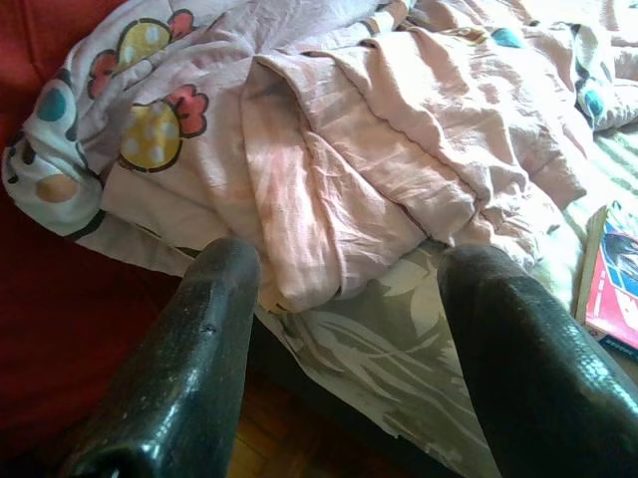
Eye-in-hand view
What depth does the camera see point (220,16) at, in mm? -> roughly 412 mm
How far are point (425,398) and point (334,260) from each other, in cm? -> roughly 17.6 cm
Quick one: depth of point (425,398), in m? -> roughly 0.378 m
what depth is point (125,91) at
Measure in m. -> roughly 0.365 m
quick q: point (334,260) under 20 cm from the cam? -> no
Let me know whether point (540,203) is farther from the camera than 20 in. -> no
